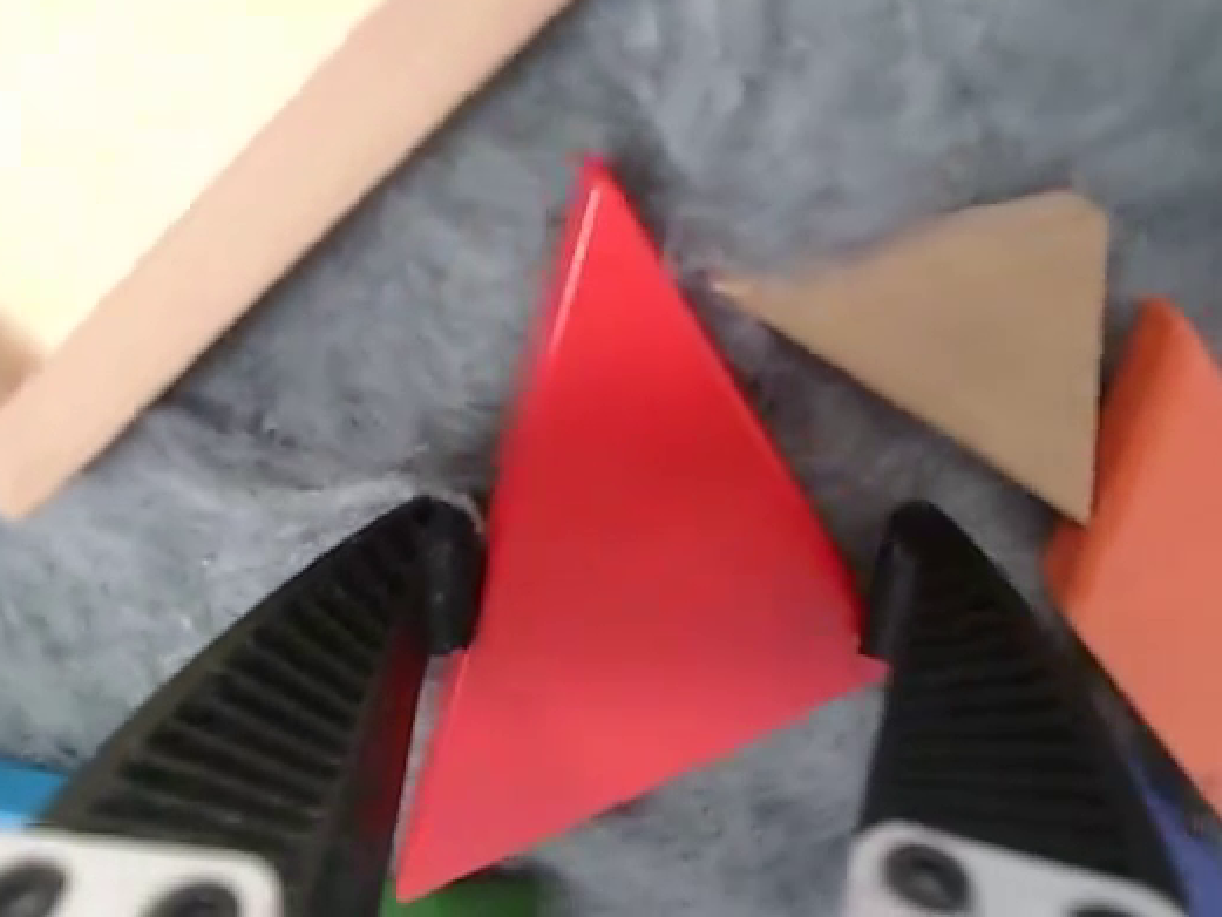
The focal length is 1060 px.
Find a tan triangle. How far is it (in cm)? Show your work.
Location: (958, 343)
Edge pixels: (897, 406), (1031, 195)
Apparent size = √((1031 - 897)² + (406 - 195)²) = 250 px
True size ≈ 2.3 cm
Depth = focal length · true size / apparent size = 1060 · 2.3 / 250 = 9.8 cm
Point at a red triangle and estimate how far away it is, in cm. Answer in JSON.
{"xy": [629, 568], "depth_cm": 11.1}
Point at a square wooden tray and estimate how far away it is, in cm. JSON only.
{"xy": [268, 191], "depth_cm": 9.2}
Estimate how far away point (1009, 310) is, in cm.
9.9
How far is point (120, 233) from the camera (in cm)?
10.4
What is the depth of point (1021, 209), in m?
0.097
